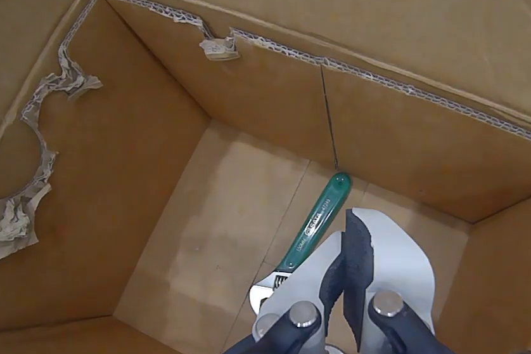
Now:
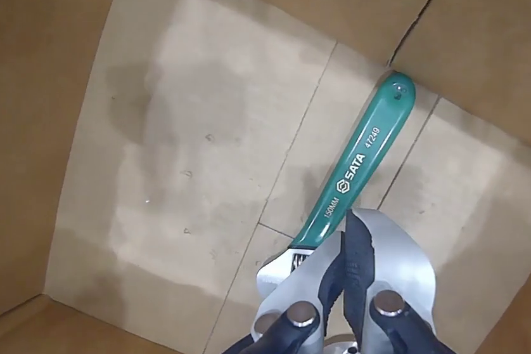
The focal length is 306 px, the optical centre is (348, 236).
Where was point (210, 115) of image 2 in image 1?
[240, 199]
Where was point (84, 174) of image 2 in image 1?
[162, 234]
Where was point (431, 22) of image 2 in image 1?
[336, 141]
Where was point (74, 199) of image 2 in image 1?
[152, 249]
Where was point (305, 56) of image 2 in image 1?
[293, 167]
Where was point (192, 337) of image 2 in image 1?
[209, 348]
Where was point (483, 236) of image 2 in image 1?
hidden
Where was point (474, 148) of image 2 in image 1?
[392, 208]
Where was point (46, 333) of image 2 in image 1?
[113, 333]
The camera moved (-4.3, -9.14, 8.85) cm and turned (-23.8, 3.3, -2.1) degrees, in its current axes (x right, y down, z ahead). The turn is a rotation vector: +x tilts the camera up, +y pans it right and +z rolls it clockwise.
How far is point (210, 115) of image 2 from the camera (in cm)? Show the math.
Match in image 1: (240, 199)
Lens distortion: small
With the camera's turn undone = (240, 199) rotated by (23.8, -3.3, 2.1) degrees = (205, 46)
Disparity in y = 46 − 115 = -69 px
Pixels from centre = 46 − 236 = -190 px
Depth = (focal length × move down − pixels from centre × move ahead) / disparity = (306 × (-9.14) − (-190) × 8.85) / (-69) = (-2796.84 − (-1681.5)) / (-69) = -1115.34 / (-69) = 16.2 cm
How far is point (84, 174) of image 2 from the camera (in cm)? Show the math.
Match in image 1: (162, 234)
Lens distortion: too large to triangulate
Estimated depth ≈ 17.5 cm
